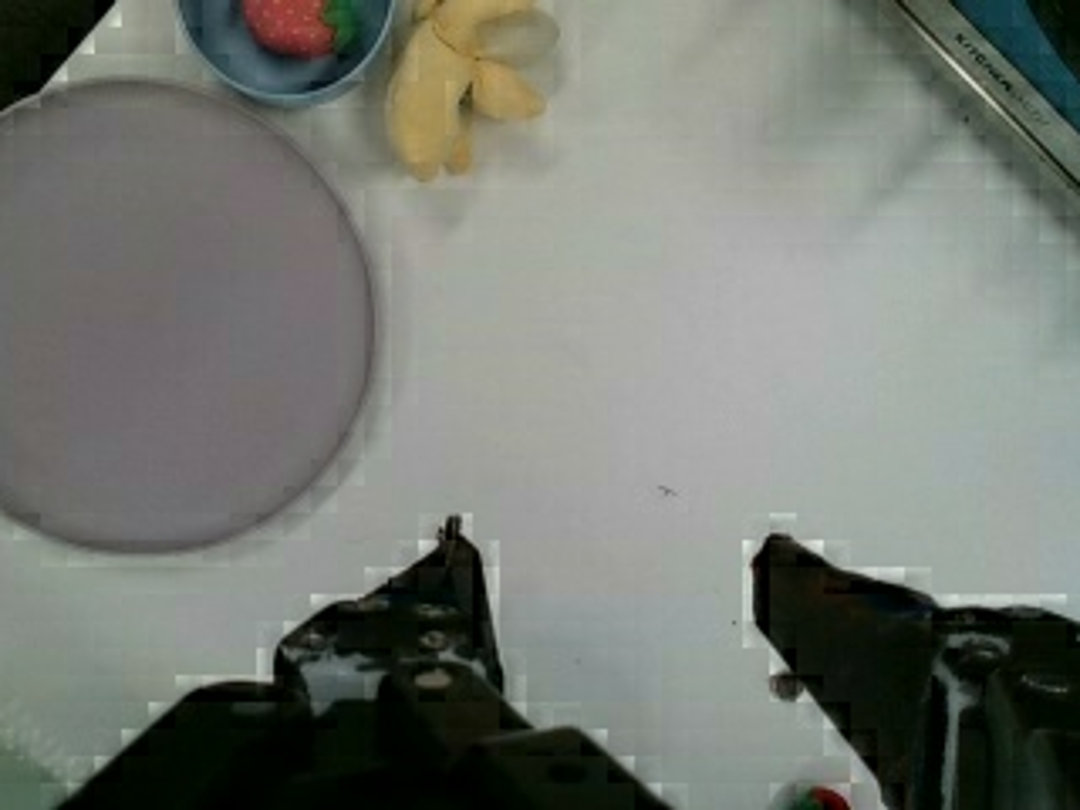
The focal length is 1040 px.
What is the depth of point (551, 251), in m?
0.551
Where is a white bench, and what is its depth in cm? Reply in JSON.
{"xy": [636, 318], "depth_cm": 55.6}
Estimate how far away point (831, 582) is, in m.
0.154
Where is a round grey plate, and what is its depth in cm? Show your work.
Pixel: (140, 312)
Edges: (136, 82), (136, 551)
Apparent size = 551 - 82 = 469 px
True size ~ 23.7 cm
Distance from the camera = focal length * true size / apparent size = 1040 * 23.7 / 469 = 52.6 cm
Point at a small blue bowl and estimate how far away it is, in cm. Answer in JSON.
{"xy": [281, 79], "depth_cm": 52.9}
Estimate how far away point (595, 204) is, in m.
0.551
